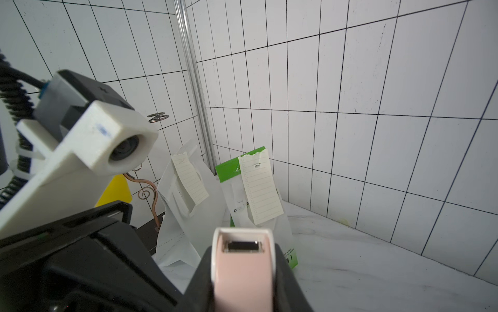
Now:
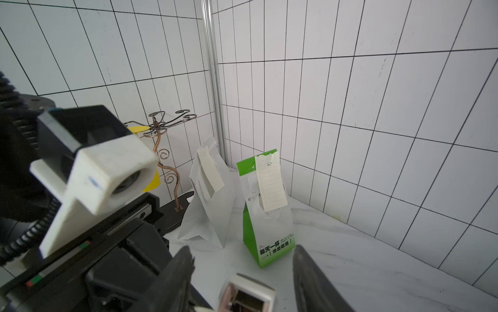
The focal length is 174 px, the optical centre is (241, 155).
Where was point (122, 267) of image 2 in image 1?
moved
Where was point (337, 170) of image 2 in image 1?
[338, 167]
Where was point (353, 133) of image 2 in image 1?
[354, 121]
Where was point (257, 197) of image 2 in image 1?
[245, 208]
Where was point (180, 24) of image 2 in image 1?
[149, 19]
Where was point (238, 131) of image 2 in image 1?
[224, 134]
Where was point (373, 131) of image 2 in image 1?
[377, 115]
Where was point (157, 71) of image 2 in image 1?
[124, 72]
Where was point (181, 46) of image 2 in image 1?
[152, 43]
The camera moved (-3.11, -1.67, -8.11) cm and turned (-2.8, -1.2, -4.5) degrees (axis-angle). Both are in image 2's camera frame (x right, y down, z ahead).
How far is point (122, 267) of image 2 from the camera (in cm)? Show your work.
Match in image 1: it moved, so can't triangulate
Estimated depth ≈ 11.2 cm
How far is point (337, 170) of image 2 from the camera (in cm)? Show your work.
Match in image 1: (338, 167)
Lens distortion: small
With the camera's turn undone = (338, 167) rotated by (2.8, 1.2, 4.5) degrees = (342, 166)
Disparity in x = 342 − 337 = 5 px, too small to triangulate
Estimated depth ≈ 54.2 cm
